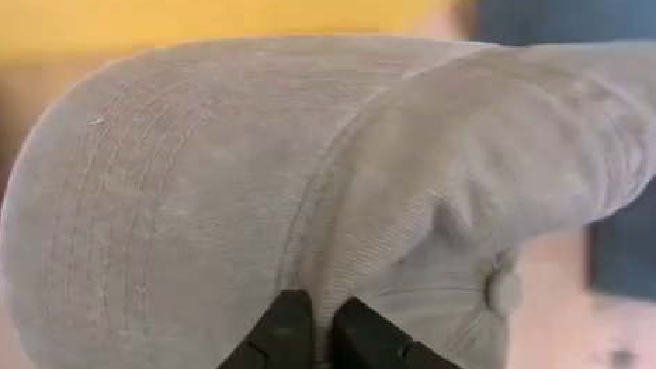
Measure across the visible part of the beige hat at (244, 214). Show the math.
Physical span ~ 16.7 cm
Endpoints: (1, 223), (629, 201)
Span in pixels = sqrt((629 - 1)**2 + (223 - 201)**2) = 628 px
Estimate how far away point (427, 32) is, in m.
0.204
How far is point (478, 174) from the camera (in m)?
0.103
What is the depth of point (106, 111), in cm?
11.9
